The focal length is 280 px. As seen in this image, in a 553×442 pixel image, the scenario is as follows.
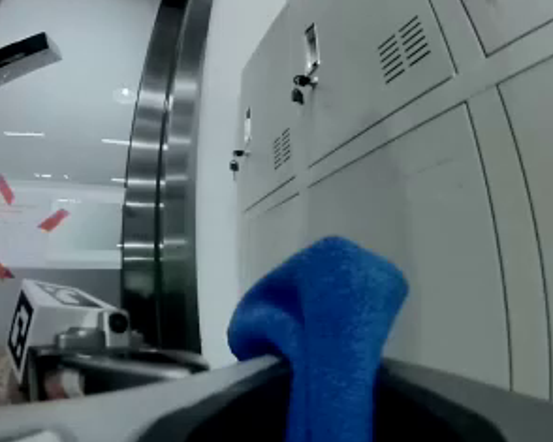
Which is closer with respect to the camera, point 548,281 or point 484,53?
point 548,281

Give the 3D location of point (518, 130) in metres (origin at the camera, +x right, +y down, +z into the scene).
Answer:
(0.189, -0.073, 0.169)

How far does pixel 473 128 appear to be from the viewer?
0.675ft

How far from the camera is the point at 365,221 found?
1.063ft

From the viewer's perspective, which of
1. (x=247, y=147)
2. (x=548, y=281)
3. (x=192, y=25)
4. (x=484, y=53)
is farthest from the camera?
(x=192, y=25)

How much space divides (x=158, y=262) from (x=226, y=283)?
0.728ft

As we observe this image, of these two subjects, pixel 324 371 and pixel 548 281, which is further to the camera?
pixel 548 281

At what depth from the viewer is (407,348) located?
0.849 feet

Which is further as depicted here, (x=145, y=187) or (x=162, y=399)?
(x=145, y=187)

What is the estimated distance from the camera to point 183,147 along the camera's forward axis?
0.737 meters

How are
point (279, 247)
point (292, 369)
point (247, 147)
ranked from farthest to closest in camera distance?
point (247, 147)
point (279, 247)
point (292, 369)

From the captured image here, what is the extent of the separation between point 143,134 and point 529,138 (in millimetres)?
963

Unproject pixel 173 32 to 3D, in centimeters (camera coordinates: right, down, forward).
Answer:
(-41.0, -70.1, 95.5)

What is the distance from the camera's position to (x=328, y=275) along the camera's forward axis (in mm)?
97

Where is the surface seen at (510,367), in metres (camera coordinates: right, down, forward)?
(0.182, 0.122, 0.165)

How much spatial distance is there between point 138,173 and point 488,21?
899mm

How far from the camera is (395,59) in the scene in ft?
0.939

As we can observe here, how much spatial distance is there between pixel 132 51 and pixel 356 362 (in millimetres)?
1237

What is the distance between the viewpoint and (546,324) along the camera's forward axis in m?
0.145

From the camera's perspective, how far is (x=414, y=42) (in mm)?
261

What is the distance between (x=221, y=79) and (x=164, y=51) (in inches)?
12.92

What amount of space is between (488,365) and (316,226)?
28.4 centimetres

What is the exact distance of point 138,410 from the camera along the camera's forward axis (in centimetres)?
6.2
